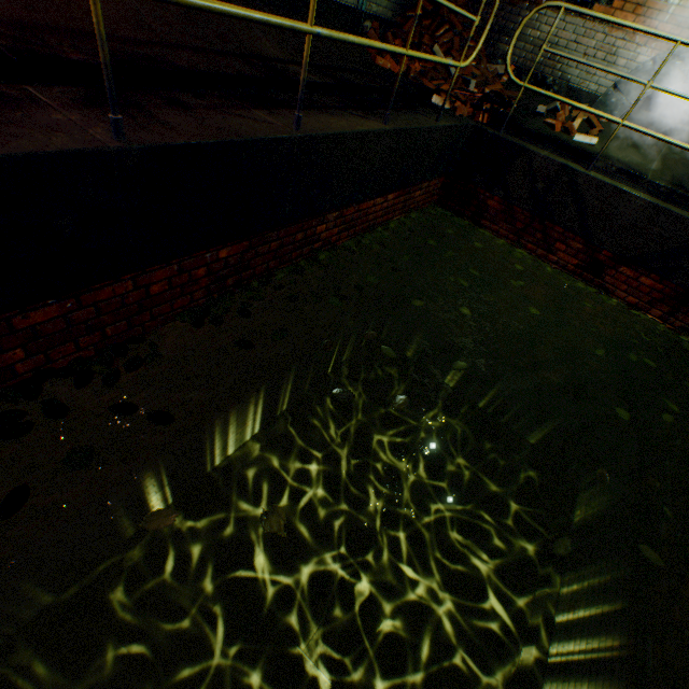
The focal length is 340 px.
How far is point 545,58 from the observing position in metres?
5.75

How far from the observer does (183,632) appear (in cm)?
403

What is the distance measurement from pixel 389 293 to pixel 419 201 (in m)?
1.95

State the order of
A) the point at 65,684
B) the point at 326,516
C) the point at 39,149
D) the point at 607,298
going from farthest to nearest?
the point at 326,516, the point at 607,298, the point at 65,684, the point at 39,149

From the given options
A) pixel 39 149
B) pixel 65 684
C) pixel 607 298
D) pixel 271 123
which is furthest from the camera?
pixel 607 298

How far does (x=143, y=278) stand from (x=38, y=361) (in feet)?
2.40

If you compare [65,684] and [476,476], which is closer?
[65,684]

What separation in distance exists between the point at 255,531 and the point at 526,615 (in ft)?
12.9

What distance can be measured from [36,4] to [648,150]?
23.9 feet

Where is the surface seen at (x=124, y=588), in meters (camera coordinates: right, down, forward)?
(-2.52, 2.79, 3.94)

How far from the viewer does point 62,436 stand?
2416 millimetres

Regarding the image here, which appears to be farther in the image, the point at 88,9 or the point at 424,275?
the point at 424,275

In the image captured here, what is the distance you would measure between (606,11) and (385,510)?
8.47m

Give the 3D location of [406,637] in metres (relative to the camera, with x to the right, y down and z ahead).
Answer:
(0.83, 3.95, 4.63)

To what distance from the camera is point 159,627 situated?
3.98 meters

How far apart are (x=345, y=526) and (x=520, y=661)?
273 cm

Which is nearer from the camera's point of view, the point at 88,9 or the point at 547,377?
the point at 88,9

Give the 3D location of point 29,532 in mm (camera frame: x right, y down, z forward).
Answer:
(-2474, 1476, 2707)

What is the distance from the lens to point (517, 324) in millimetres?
5781

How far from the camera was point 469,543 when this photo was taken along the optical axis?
5590 mm

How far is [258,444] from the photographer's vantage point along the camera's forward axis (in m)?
5.27

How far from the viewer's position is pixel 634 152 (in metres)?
5.20

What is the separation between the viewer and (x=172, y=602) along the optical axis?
414 centimetres
